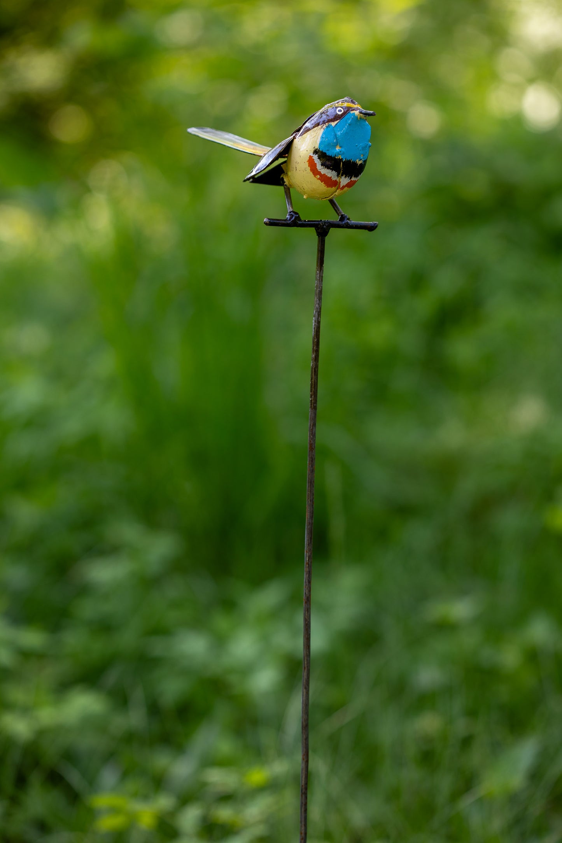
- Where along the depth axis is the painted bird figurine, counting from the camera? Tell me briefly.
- Approximately 100.9 centimetres.
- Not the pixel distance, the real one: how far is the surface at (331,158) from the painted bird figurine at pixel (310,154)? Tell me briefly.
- Roughly 2.1 centimetres in a straight line.
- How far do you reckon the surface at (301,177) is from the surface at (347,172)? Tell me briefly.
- 4.8 centimetres
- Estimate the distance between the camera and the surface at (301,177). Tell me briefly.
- Maybe 102.3 centimetres.
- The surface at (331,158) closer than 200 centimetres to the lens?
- yes
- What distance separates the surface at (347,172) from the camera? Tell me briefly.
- Close to 102.4 centimetres.
